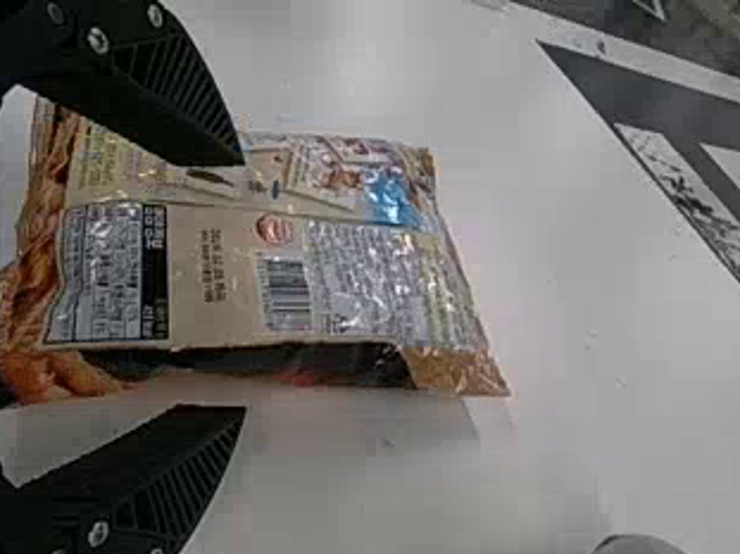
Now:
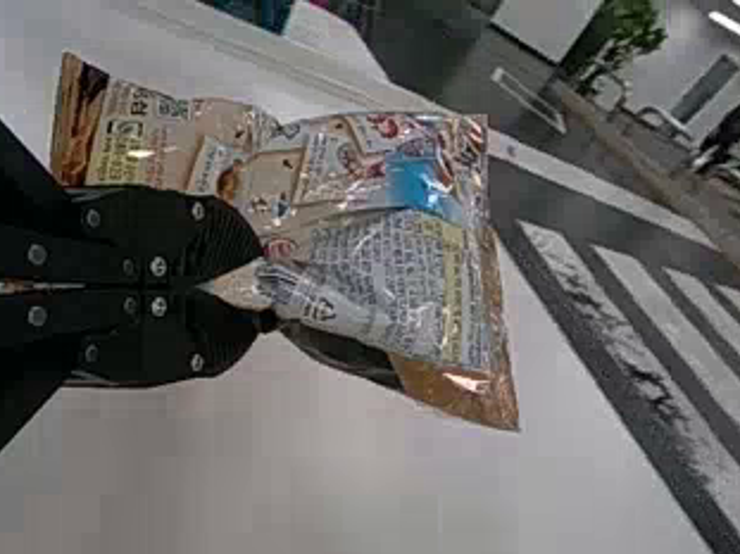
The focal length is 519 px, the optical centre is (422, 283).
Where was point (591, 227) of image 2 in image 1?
[697, 123]
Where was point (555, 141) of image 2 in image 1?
[654, 30]
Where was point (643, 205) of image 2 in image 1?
out of view
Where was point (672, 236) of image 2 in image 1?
out of view
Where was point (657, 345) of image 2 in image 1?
out of view
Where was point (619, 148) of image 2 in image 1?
[731, 28]
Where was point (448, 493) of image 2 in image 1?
[583, 401]
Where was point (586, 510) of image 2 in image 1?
[739, 419]
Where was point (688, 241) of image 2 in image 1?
out of view
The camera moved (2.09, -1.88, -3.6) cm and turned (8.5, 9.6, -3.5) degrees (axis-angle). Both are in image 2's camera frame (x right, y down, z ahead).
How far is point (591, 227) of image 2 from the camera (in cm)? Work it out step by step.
In image 1: (697, 123)
Lens distortion: small
With the camera's turn undone = (697, 123) rotated by (-8.5, -9.6, 3.5) degrees = (593, 225)
Parallax in x = 593 - 591 = 2 px, too small to triangulate
Depth ≈ 377.7 cm
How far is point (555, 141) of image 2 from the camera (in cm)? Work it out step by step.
In image 1: (654, 30)
Lens distortion: small
With the camera's turn undone = (654, 30) rotated by (-8.5, -9.6, 3.5) degrees = (558, 141)
Parallax in x = 558 - 555 = 3 px, too small to triangulate
Depth ≈ 536.2 cm
